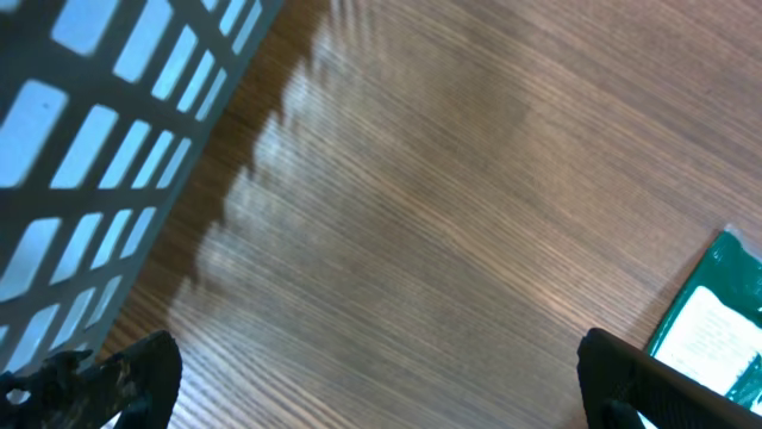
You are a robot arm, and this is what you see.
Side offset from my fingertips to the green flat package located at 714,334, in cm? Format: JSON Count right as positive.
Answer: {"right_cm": 21}
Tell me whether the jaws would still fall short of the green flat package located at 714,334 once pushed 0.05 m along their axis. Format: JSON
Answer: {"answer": true}
